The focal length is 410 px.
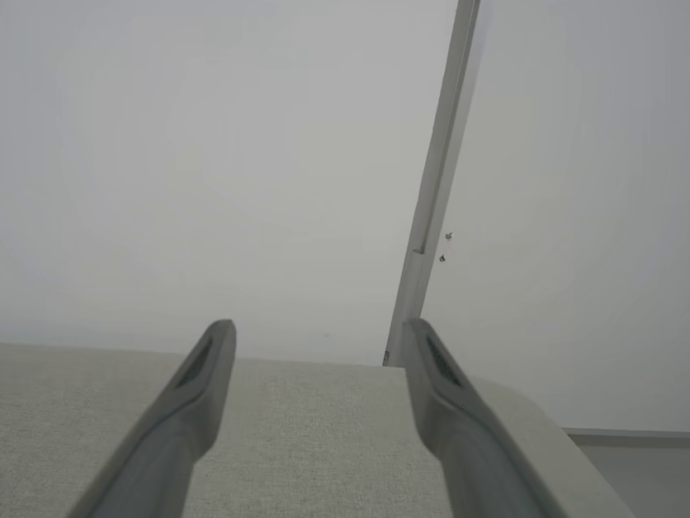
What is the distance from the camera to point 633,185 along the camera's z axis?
2.146 feet

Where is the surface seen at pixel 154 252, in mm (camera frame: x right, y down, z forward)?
(-263, -9, 539)

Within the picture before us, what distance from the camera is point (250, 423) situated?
0.35 m

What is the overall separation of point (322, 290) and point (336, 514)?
352 mm

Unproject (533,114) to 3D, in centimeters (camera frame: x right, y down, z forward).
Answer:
(26.3, -20.2, 58.7)

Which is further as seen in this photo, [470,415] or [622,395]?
[622,395]

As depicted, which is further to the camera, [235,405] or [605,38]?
[605,38]

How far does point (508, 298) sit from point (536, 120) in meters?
0.28

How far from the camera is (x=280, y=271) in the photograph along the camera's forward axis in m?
0.58

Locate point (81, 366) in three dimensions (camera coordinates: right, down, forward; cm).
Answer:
(-26.8, 11.0, 38.7)

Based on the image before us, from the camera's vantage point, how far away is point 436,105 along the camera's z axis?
54.1 cm

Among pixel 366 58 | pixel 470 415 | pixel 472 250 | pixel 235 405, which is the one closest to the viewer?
pixel 470 415

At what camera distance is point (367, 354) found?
2.182 ft

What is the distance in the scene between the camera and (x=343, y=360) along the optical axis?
65.9 centimetres

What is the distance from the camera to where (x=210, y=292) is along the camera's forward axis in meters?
0.57

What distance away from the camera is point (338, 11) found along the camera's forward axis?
1.568 ft

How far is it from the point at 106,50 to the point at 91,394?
1.259ft

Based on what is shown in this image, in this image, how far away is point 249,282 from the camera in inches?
22.82

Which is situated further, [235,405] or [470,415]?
[235,405]

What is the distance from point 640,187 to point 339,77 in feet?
1.65

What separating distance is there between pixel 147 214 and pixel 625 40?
688 millimetres

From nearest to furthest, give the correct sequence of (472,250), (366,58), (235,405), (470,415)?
(470,415) → (235,405) → (366,58) → (472,250)

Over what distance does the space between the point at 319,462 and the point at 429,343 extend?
27.3 centimetres
